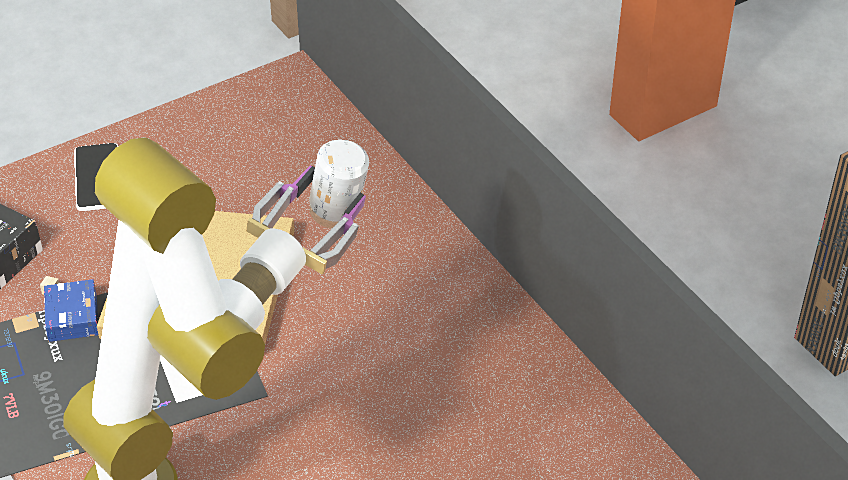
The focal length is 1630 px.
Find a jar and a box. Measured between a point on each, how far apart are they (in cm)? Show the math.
Jar: at (337, 180), depth ≈ 201.2 cm
Box: at (71, 310), depth ≈ 231.5 cm
Offset in the image plane ≈ 43.1 cm
Depth offset = 231.5 - 201.2 = 30.3 cm
Distance = sqrt(offset in the image plane^2 + depth offset^2) = sqrt(43.1^2 + 30.3^2) = 52.7 cm
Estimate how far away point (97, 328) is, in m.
2.302
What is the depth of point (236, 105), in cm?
267.8
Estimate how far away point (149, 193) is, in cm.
177.7
